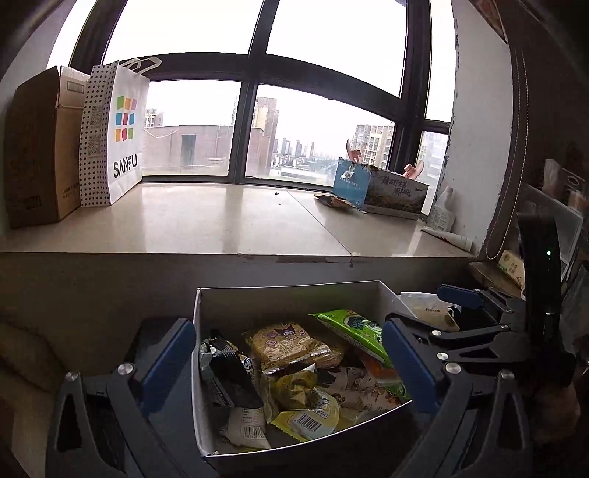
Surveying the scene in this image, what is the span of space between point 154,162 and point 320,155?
26.49 inches

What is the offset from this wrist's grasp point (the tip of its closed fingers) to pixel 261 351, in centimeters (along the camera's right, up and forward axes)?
(-3.4, -7.9, 11.6)

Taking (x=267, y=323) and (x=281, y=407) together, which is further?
(x=267, y=323)

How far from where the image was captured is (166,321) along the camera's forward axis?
346 millimetres

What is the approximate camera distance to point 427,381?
2.53 inches

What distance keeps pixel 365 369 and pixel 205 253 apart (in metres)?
0.284

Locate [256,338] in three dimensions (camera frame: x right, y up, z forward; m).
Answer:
(-0.043, -0.105, 0.270)

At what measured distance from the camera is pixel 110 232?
330mm

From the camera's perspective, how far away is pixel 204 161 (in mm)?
768

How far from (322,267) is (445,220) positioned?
58.8 centimetres

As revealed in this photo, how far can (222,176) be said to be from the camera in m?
0.804

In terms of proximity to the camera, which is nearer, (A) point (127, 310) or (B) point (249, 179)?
(A) point (127, 310)

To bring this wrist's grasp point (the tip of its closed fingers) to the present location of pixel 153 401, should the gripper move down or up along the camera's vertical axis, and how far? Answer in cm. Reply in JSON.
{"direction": "down", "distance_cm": 2.2}

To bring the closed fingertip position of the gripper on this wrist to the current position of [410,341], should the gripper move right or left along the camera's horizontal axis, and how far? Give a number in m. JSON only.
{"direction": "right", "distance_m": 0.054}

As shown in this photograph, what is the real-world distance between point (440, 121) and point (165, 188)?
1108 millimetres

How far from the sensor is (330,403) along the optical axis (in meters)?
0.204

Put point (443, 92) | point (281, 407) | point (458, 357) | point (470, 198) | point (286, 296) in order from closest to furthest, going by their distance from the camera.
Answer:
point (458, 357)
point (281, 407)
point (286, 296)
point (470, 198)
point (443, 92)

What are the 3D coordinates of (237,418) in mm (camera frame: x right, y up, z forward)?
(-55, -171, 186)

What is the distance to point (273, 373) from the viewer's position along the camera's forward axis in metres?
0.218

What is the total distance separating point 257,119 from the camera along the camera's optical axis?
736 mm

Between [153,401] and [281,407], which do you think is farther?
[281,407]

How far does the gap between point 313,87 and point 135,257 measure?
2.721 ft

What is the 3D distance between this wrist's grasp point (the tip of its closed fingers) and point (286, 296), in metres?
0.184

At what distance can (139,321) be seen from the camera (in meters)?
0.340

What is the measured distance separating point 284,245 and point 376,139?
0.823 meters

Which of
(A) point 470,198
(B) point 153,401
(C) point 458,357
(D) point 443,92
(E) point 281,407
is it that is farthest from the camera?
(D) point 443,92

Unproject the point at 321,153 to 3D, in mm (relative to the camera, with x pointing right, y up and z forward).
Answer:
(131, 425, 873)
